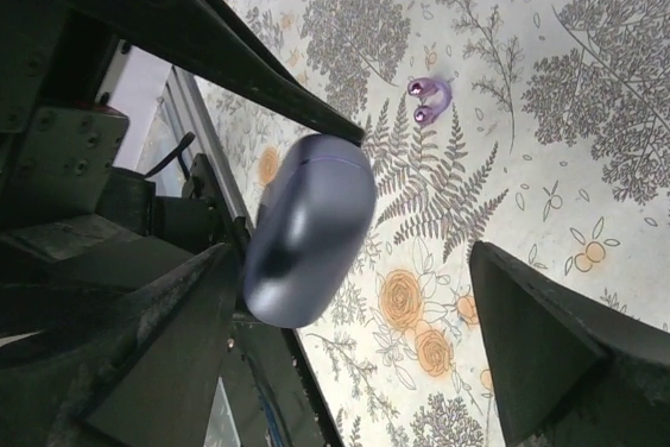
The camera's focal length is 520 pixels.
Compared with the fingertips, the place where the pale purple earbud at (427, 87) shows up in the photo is higher.
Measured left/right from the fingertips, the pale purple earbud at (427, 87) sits 4.5 cm to the right.
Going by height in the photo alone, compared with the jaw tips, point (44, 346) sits lower.
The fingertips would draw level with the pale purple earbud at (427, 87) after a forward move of 17.5 cm.
